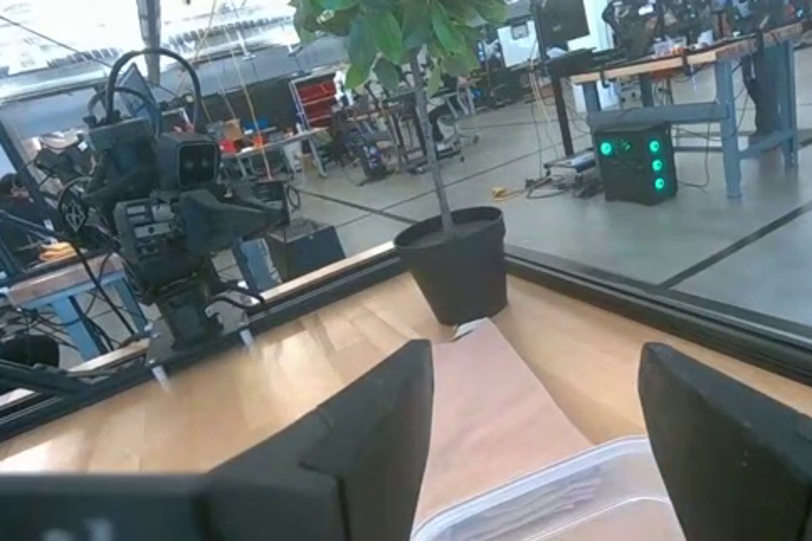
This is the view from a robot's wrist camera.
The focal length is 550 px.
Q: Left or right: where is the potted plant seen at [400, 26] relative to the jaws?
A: left
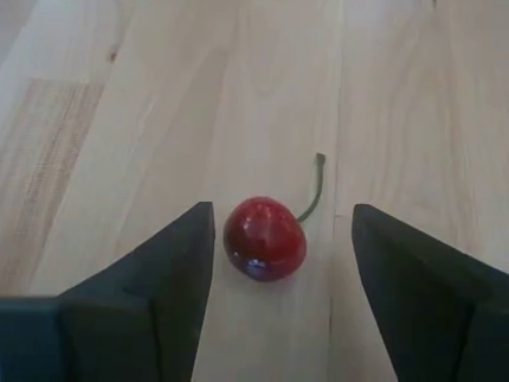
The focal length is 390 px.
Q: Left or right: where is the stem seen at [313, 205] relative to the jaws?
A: right
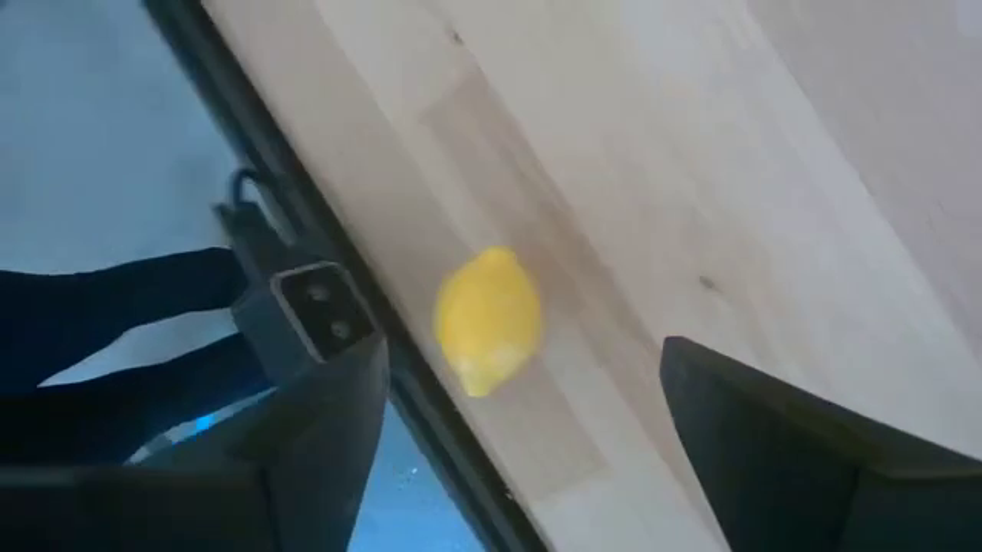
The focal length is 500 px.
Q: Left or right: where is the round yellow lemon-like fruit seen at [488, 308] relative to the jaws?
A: left
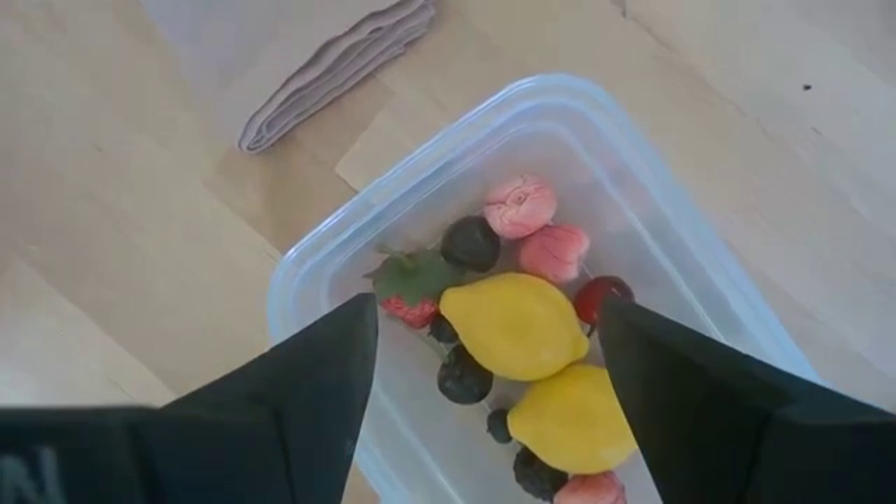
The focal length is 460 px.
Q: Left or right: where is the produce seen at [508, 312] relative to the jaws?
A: right
